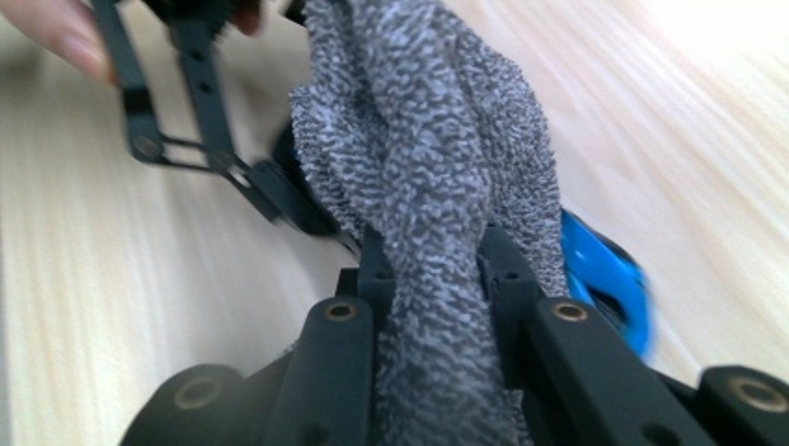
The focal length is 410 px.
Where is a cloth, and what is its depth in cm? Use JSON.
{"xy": [438, 140], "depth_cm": 8.2}
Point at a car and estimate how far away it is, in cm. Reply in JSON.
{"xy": [600, 279], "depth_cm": 11.9}
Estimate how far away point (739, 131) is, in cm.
17.6
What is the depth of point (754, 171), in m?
0.167
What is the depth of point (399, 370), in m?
0.073
